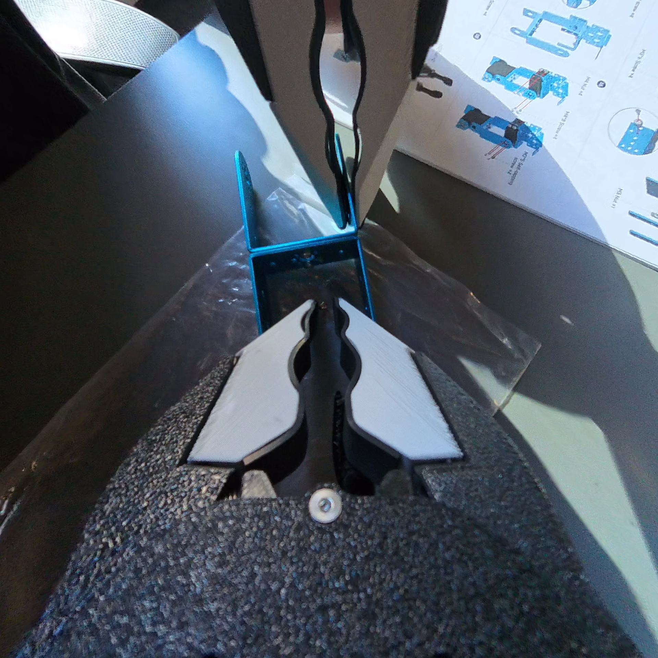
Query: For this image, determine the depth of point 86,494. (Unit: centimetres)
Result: 14.1
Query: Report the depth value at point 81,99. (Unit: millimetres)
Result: 194
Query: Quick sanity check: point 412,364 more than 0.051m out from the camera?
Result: yes
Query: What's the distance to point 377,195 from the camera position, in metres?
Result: 0.169
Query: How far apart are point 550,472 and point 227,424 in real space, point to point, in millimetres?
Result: 164
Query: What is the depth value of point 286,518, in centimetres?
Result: 5.0
